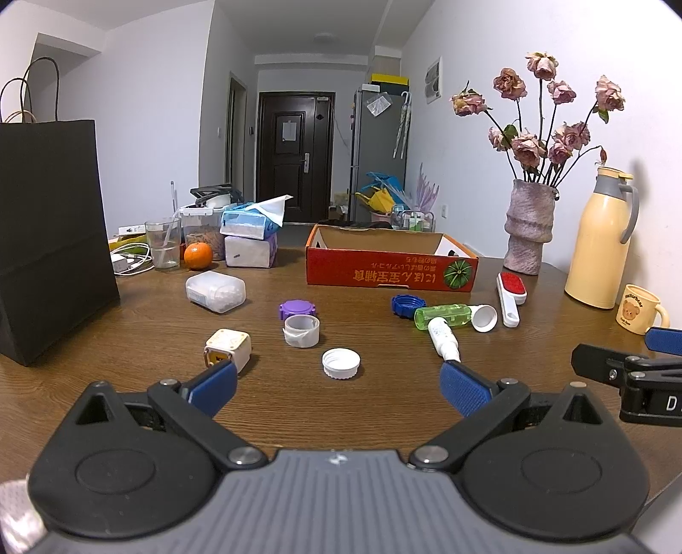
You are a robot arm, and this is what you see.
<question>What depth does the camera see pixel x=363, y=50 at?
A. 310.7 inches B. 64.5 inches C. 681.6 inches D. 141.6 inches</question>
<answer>D</answer>
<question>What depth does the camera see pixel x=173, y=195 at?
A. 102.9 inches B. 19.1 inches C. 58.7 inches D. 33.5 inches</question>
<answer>A</answer>
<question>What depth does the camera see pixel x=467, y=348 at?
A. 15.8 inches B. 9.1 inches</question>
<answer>A</answer>
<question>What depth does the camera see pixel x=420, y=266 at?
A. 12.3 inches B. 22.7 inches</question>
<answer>B</answer>
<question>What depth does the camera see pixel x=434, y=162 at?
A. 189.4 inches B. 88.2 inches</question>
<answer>B</answer>
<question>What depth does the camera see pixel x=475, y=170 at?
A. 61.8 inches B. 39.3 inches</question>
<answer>A</answer>
